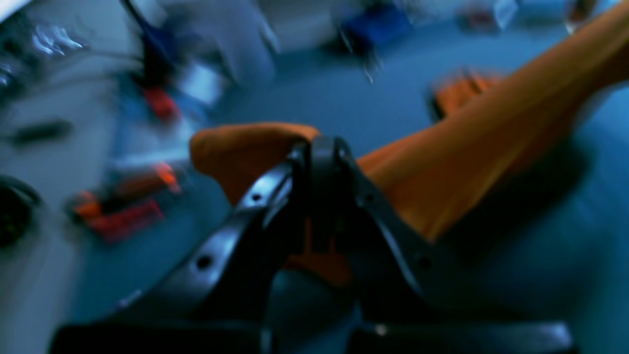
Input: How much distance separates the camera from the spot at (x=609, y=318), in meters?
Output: It's about 0.253 m away.
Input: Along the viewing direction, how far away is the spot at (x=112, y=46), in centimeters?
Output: It's 60.8 cm away.
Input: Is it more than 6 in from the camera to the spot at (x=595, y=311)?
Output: yes
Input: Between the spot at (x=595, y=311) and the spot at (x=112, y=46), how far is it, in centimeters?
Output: Somewhere around 93.7 cm.
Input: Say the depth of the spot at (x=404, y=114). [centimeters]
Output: That's 42.3 cm.
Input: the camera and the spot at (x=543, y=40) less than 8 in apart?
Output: no
